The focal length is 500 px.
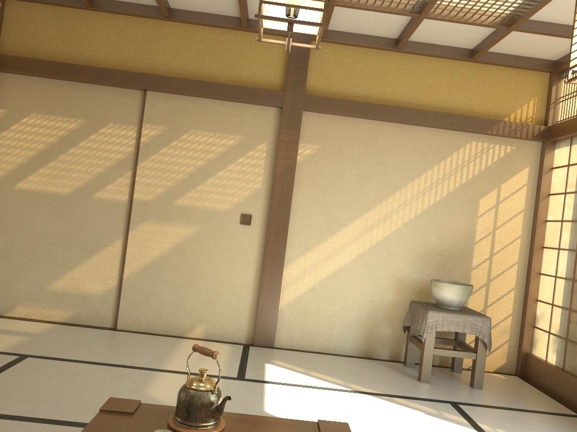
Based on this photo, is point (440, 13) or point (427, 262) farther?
point (427, 262)

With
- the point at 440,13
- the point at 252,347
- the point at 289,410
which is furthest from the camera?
the point at 252,347

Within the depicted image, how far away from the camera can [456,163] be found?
4745 millimetres

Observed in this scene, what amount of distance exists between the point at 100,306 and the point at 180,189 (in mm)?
1311

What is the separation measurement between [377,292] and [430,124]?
5.42 ft

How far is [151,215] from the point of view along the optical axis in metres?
4.64

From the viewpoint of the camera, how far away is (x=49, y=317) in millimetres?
4616

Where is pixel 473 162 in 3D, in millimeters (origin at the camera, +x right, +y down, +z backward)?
(1755, -506, -4751)

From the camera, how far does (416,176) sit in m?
4.73

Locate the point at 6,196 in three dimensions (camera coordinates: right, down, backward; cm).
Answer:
(-260, -18, -461)

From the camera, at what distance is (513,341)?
475 cm

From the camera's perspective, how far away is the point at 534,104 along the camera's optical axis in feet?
15.7

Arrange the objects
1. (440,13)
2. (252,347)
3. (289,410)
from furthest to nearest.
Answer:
(252,347), (440,13), (289,410)

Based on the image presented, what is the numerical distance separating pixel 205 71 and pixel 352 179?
171cm

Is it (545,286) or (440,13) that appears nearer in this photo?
(440,13)

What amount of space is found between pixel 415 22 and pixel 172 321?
336 centimetres

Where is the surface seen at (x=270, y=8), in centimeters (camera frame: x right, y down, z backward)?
(-7, -76, -184)

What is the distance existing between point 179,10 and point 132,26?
1.54ft

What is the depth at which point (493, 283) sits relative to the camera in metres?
4.75

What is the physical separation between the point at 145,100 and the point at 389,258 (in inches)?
107

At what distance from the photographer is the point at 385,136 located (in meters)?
4.72

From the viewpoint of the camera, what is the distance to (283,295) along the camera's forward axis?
15.3 ft

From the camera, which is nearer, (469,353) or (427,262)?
(469,353)
